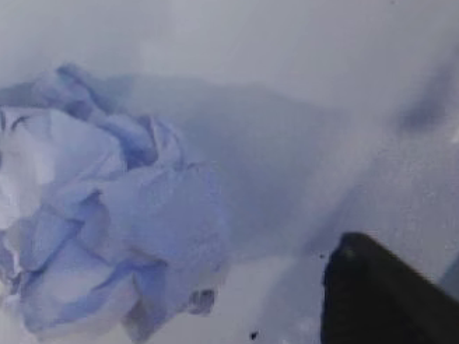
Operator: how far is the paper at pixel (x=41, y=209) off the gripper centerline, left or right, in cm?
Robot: Should be 1.7cm left.
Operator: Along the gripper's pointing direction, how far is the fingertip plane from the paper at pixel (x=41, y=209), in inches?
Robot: About 0.6in, forward only.
